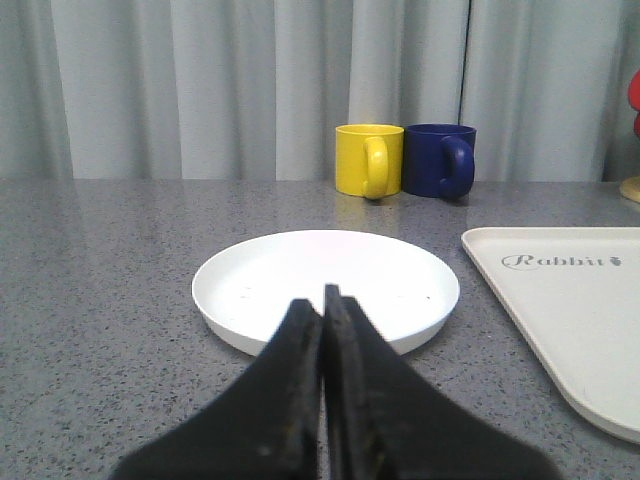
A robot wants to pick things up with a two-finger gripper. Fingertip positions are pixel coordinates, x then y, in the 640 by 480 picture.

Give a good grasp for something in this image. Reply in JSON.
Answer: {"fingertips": [[189, 366], [267, 330]]}

